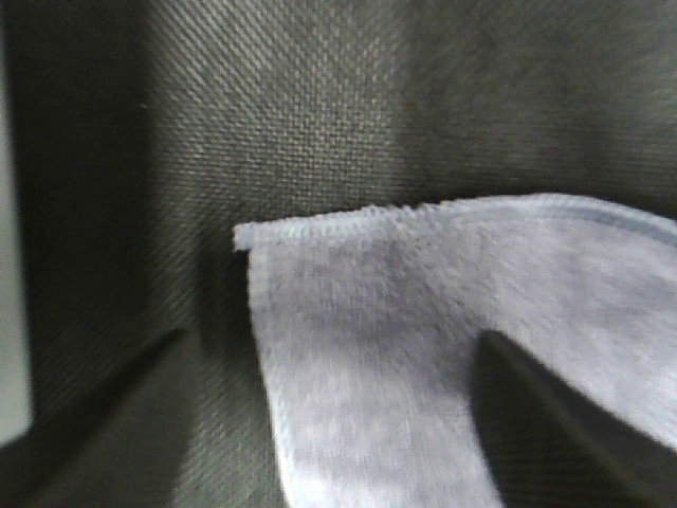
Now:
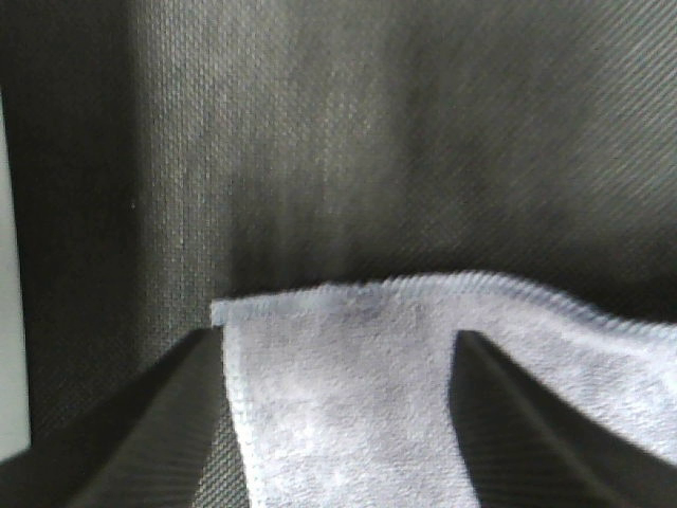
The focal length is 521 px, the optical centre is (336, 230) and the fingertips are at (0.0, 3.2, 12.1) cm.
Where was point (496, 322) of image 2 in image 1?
[580, 253]
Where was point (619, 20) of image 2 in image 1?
out of view
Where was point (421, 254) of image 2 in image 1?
[490, 170]
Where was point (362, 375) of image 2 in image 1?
[411, 312]
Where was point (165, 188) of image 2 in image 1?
[182, 87]
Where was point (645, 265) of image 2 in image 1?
out of view
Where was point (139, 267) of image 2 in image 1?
[149, 180]
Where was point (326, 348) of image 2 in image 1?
[370, 281]
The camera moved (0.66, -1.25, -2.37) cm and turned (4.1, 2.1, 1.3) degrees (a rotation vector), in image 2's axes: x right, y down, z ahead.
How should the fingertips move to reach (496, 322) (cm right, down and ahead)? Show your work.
Same point in image 1: (580, 253)
Lens distortion: small
Without the rotation = (580, 253) rotated by (-4.1, -2.1, -1.3) degrees = (559, 285)
Shift in x = 559 - 496 = 63 px
Pixels from centre = 559 - 336 = 223 px
Depth = (focal length * move right - pixels from centre * move ahead) / shift = (521 * 0.66 - 223 * (-2.37)) / 63 = (343.86 - (-528.51)) / 63 = 872.37 / 63 = 13.8 cm
Right of the camera = (x - centre x) * depth / focal length = (496 - 336) * 13.8 / 521 = 4.2 cm
Down from the camera = (y - centre y) * depth / focal length = (322 - 230) * 13.8 / 521 = 2.4 cm
Offset = (right, down, depth) - fingertips = (4.2, 2.4, 13.8) - (0.0, 3.2, 12.1) = (4.2, -0.8, 1.7) cm
If I closed now, would that point be between the fingertips? no
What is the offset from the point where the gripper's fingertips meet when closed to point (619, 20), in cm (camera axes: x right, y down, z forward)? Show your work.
Same point in image 1: out of view, so can't triangulate
Depth by eye ~ 13.2 cm
Right of the camera = (x - centre x) * depth / focal length = (619 - 336) * 13.2 / 521 = 7.2 cm
Down from the camera = (y - centre y) * depth / focal length = (20 - 230) * 13.2 / 521 = -5.3 cm
Offset = (right, down, depth) - fingertips = (7.2, -5.3, 13.2) - (0.0, 3.2, 12.1) = (7.2, -8.5, 1.1) cm
If I closed now, would that point be between the fingertips? no
